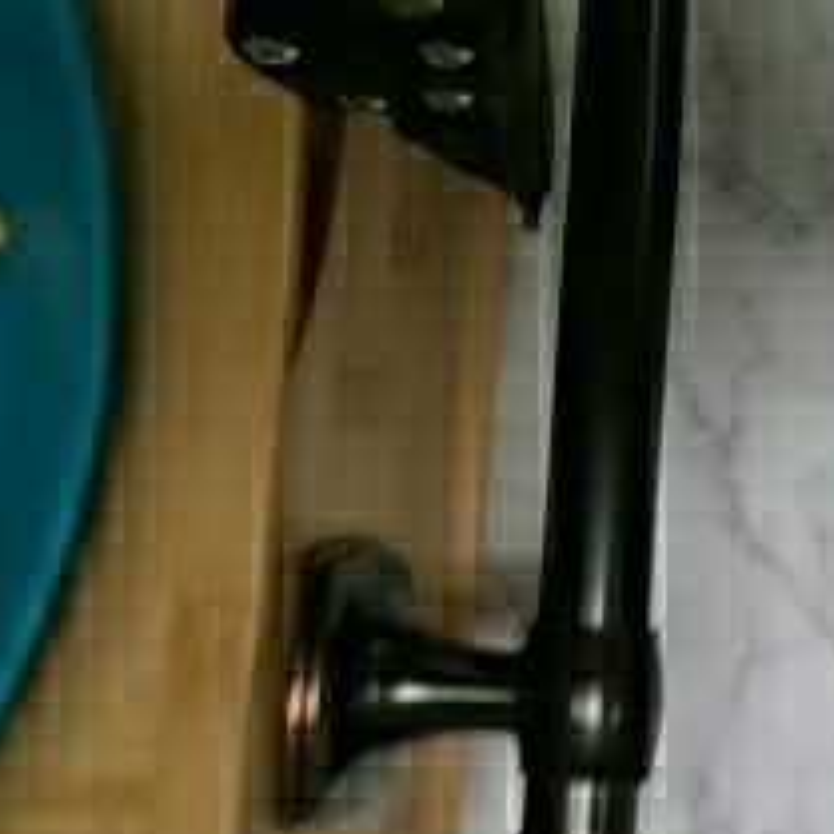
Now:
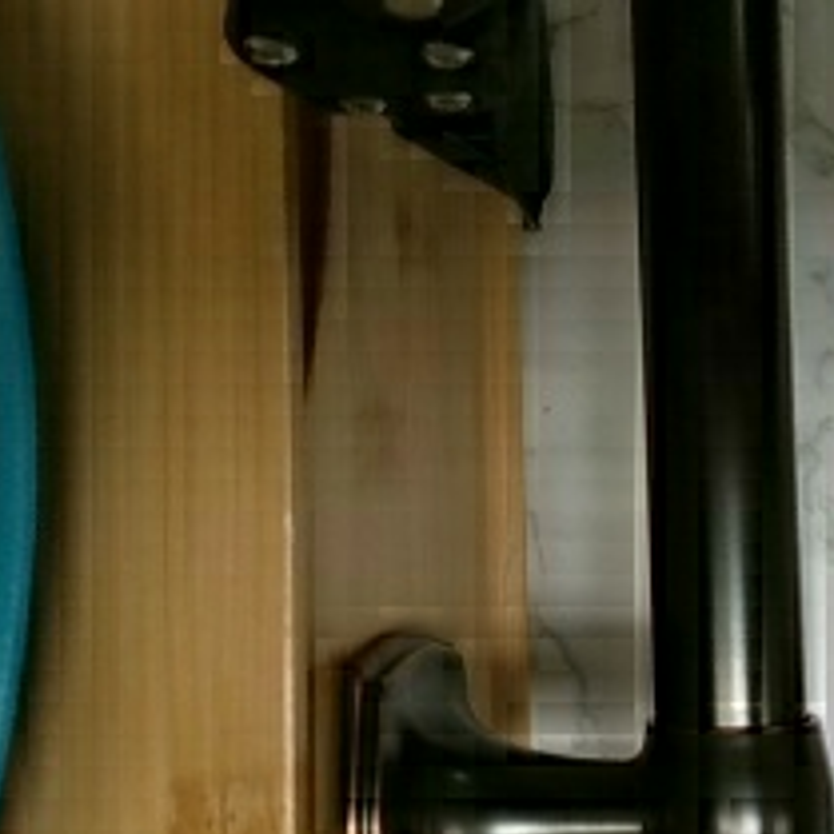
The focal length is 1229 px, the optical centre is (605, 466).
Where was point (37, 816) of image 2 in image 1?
[80, 618]
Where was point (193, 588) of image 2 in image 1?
[202, 471]
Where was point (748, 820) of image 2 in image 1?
[593, 694]
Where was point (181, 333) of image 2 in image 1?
[212, 294]
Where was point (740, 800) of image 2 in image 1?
[589, 681]
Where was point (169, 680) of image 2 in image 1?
[179, 532]
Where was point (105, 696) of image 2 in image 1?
[135, 540]
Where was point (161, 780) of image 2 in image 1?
[167, 601]
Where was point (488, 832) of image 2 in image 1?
[403, 685]
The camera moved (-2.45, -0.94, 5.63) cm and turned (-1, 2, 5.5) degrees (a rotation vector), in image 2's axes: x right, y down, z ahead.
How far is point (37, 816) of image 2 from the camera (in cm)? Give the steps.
Match in image 1: (80, 618)
Lens distortion: small
With the camera's turn undone = (80, 618) rotated by (1, -2, -5.5) degrees = (46, 651)
Disparity in y = 651 - 816 = -165 px
Pixels from centre = 651 - 466 = 185 px
Depth = (focal length · move down - pixels from centre · move ahead) / disparity = (1229 · (-0.94) - 185 · 5.63) / (-165) = (-1155.26 - 1041.55) / (-165) = -2196.81 / (-165) = 13.3 cm
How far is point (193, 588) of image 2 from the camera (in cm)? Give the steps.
Match in image 1: (202, 471)
Lens distortion: small
With the camera's turn undone = (202, 471) rotated by (1, -2, -5.5) degrees = (155, 491)
Disparity in y = 491 - 588 = -97 px
Pixels from centre = 491 - 466 = 25 px
Depth = (focal length · move down - pixels from centre · move ahead) / disparity = (1229 · (-0.94) - 25 · 5.63) / (-97) = (-1155.26 - 140.75) / (-97) = -1296.01 / (-97) = 13.4 cm
